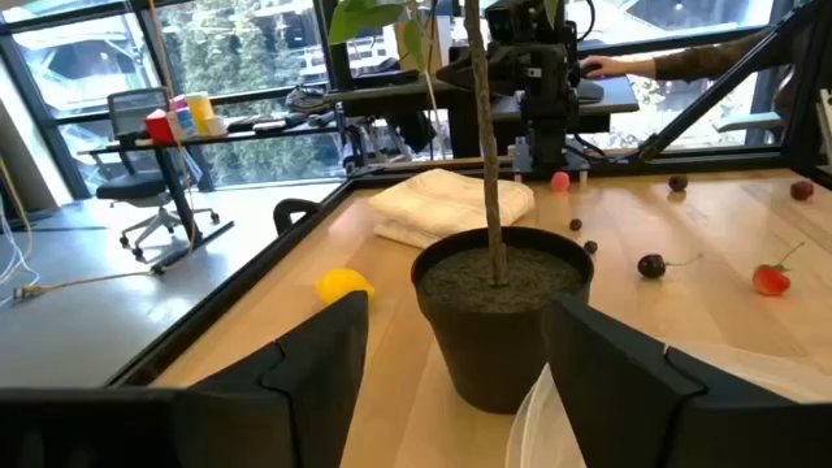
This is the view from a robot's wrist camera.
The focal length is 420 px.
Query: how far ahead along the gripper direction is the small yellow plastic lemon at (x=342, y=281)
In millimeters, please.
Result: 279 mm.
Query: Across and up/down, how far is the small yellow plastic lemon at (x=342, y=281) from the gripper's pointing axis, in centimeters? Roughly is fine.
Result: 9 cm left; 13 cm down.
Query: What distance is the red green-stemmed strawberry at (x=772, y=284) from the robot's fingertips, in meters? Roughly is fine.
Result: 0.40 m.
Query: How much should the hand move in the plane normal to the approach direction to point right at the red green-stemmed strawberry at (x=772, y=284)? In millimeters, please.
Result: 299 mm right; 108 mm down.
